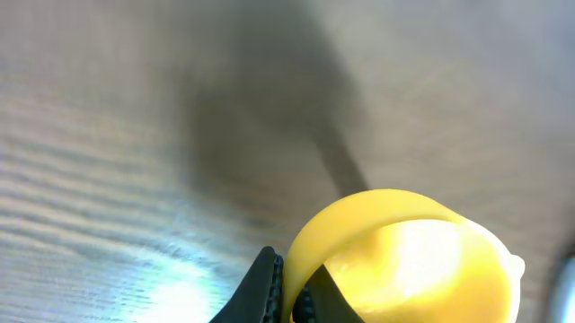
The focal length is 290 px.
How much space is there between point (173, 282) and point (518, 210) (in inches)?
10.38

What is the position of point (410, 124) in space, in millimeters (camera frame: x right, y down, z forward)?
(89, -28, 216)

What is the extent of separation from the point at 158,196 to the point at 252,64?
0.103 meters

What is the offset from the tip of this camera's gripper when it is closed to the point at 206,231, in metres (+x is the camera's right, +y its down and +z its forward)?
(-0.051, 0.009, 0.085)

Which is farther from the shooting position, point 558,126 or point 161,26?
point 558,126

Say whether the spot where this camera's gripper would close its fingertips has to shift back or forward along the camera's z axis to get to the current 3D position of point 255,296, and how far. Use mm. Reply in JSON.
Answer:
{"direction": "back", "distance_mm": 34}

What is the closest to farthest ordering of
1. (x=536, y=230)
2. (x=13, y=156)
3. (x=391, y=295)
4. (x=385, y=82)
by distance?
1. (x=391, y=295)
2. (x=13, y=156)
3. (x=385, y=82)
4. (x=536, y=230)

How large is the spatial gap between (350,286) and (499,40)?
25.1cm

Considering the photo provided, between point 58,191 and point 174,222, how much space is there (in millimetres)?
66

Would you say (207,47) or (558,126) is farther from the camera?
(558,126)

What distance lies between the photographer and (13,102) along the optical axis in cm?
16.2

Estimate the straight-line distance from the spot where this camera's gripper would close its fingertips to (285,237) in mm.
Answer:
97

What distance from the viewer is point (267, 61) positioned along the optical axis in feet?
0.639

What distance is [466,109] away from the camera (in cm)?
22.8

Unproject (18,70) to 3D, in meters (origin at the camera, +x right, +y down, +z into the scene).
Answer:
(-0.153, -0.052, 0.163)

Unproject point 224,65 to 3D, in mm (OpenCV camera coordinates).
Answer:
(-42, -63, 188)

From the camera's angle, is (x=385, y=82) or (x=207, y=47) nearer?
(x=207, y=47)

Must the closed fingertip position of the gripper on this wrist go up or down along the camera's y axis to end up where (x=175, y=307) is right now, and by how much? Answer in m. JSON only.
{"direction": "down", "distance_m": 0.054}

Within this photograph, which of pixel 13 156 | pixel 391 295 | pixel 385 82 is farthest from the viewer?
pixel 385 82

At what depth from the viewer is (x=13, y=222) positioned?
15.8 centimetres

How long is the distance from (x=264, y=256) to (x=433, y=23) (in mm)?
229

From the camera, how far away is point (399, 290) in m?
0.105

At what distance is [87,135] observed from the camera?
0.169 metres

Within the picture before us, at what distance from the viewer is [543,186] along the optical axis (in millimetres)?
240

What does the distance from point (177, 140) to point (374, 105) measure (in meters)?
0.137

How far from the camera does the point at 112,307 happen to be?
0.167 meters

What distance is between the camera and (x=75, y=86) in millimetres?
169
